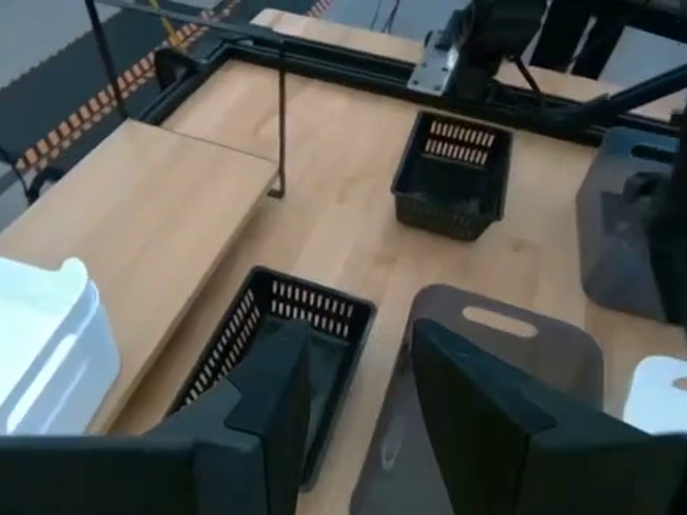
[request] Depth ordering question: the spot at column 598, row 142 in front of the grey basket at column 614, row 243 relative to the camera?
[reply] No
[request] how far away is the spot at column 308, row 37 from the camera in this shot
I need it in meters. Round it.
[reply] 0.74
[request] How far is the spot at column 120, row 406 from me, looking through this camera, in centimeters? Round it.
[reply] 33
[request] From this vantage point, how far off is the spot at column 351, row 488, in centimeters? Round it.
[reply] 34
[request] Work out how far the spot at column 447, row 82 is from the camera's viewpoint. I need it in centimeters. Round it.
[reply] 65
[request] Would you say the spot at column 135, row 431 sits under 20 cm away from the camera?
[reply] No
